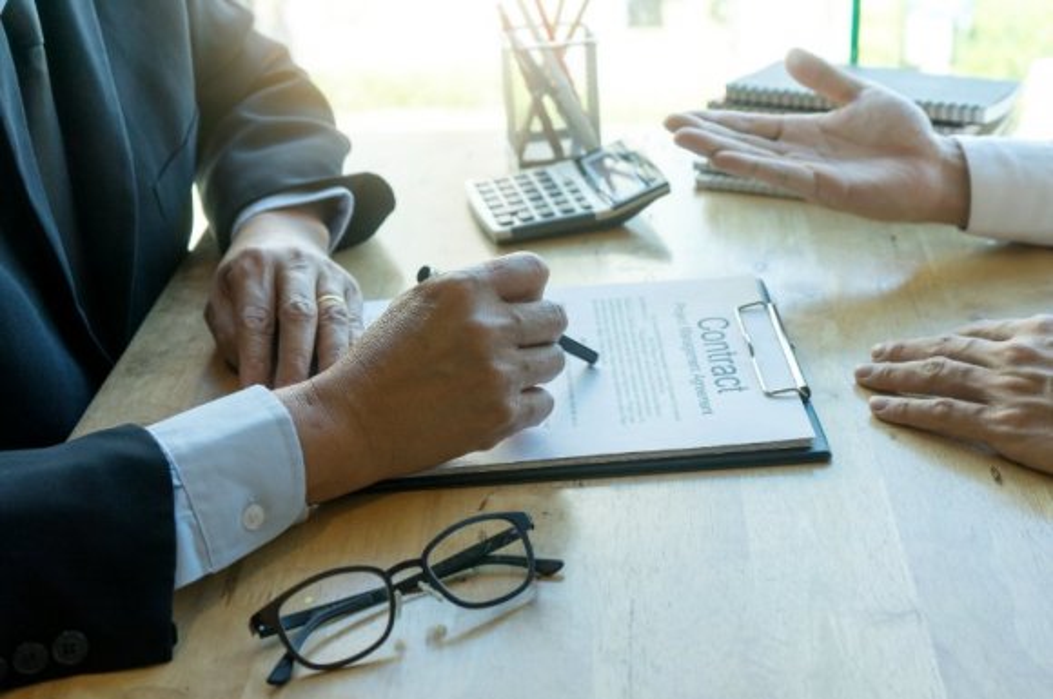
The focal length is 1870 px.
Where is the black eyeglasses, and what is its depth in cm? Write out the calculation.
Location: (373, 592)
Endpoints: (260, 636), (529, 541)
Span in the image = sqrt((529 - 260)**2 + (636 - 541)**2) = 285 px
Real span ~ 13.8 cm
Depth = focal length * real span / span in the image = 1870 * 13.8 / 285 = 90.5 cm
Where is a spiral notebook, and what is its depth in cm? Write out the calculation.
Location: (901, 80)
Endpoints: (727, 88), (1017, 95)
Span in the image = sqrt((1017 - 727)**2 + (95 - 88)**2) = 290 px
Real span ~ 20.6 cm
Depth = focal length * real span / span in the image = 1870 * 20.6 / 290 = 132.8 cm
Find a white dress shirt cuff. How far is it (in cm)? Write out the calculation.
Location: (231, 478)
Endpoints: (209, 572), (253, 387)
Span in the image = sqrt((253 - 209)**2 + (572 - 387)**2) = 190 px
Real span ~ 9.6 cm
Depth = focal length * real span / span in the image = 1870 * 9.6 / 190 = 94.5 cm
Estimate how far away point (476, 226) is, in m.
1.282
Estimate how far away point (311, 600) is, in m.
0.906
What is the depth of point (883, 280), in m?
1.168
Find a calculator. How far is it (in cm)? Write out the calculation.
Location: (567, 195)
Endpoints: (474, 213), (663, 177)
Span in the image = sqrt((663 - 474)**2 + (213 - 177)**2) = 192 px
Real span ~ 13.1 cm
Depth = focal length * real span / span in the image = 1870 * 13.1 / 192 = 127.6 cm
